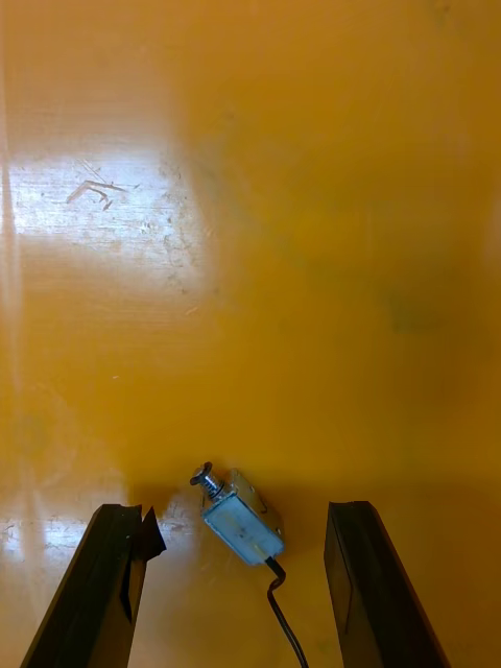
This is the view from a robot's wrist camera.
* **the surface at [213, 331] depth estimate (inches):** 4.0
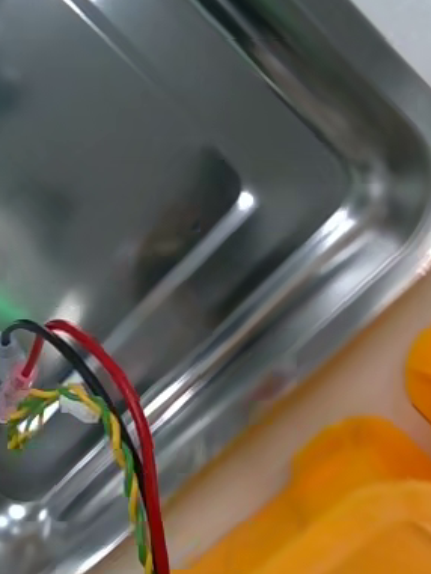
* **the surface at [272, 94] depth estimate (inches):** 8.6
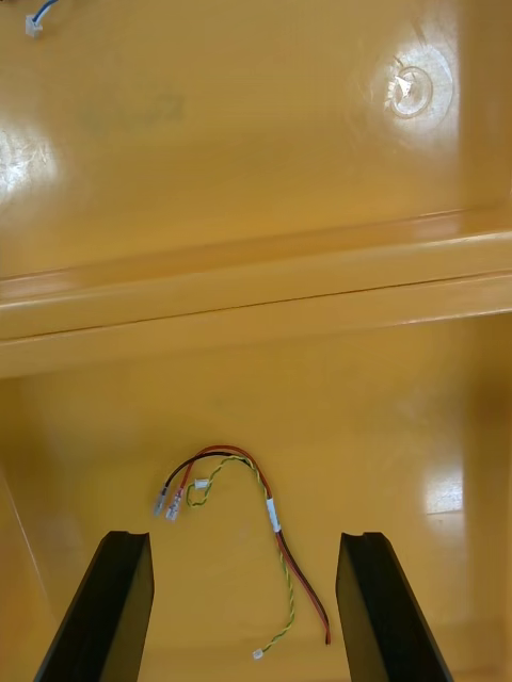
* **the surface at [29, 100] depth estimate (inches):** 7.7
